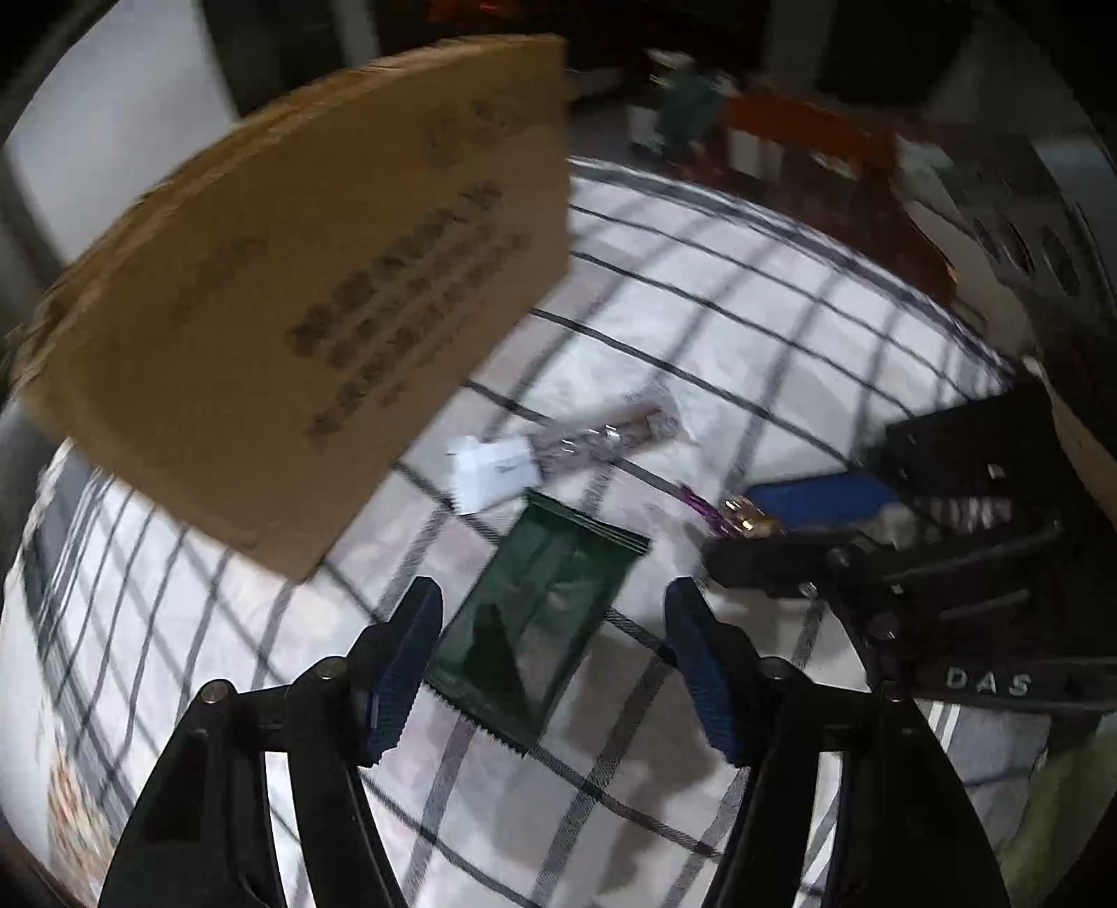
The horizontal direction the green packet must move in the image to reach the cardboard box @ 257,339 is left.
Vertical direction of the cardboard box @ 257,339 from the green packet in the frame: up
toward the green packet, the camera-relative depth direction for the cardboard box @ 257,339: farther
